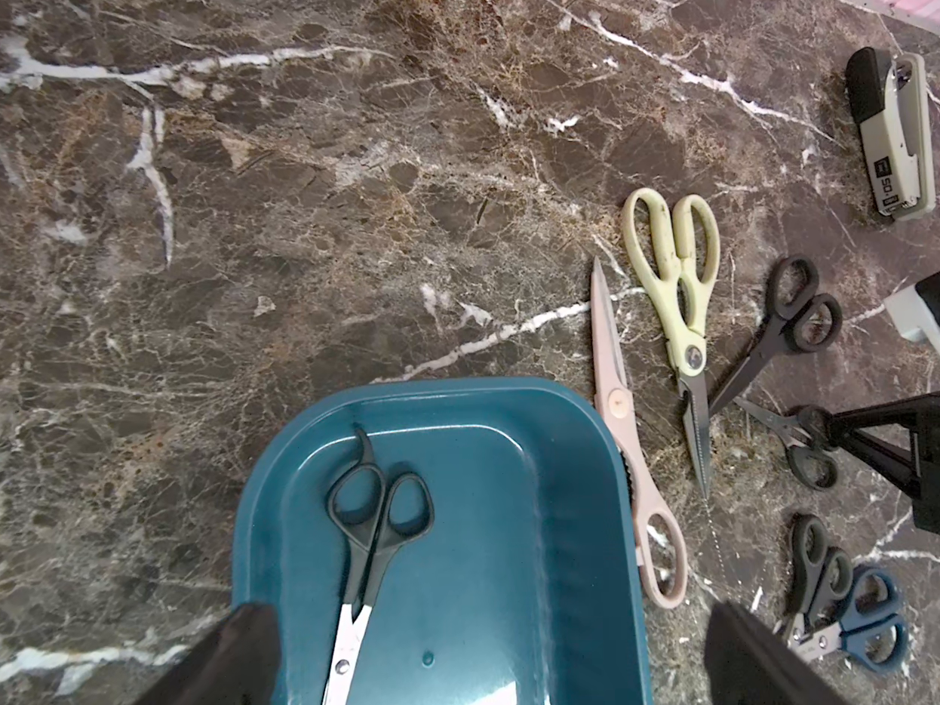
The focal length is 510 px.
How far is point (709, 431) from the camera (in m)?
0.34
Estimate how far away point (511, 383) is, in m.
0.22
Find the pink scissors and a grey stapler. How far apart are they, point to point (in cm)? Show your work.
Pink scissors: at (614, 395), depth ≈ 31.0 cm
Grey stapler: at (886, 81), depth ≈ 46.3 cm
Offset across the image ≈ 38.2 cm
Depth offset = 46.3 − 31.0 = 15.3 cm
Straight-line distance = √(offset across the image² + depth offset²) = √(38.2² + 15.3²) = 41.2 cm
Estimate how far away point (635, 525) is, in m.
0.31
